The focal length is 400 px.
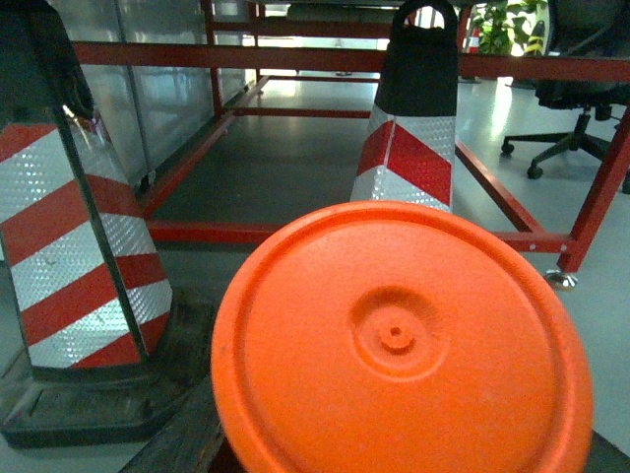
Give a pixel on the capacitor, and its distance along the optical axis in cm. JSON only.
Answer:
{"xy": [398, 340], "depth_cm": 6.3}

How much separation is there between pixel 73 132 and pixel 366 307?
599 mm

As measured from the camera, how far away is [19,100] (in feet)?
1.635

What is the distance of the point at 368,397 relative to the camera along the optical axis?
0.204ft

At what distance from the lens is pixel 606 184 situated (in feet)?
3.037

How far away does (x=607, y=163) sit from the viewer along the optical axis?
0.909 metres

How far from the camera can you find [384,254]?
0.210 feet

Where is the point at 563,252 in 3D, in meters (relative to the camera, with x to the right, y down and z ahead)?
(0.637, 0.019, 1.029)

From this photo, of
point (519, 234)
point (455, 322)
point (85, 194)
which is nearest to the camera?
point (455, 322)

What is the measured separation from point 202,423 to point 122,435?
2.368 feet

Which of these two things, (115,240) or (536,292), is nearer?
(536,292)

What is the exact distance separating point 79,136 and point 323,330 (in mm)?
603

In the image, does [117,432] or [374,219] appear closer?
[374,219]

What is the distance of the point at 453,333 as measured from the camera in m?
0.062

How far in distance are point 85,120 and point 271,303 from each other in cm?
61.6

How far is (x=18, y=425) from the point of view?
0.629 metres

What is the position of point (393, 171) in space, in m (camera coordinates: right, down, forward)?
(0.109, -0.111, 0.597)

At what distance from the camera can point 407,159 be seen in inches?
23.33
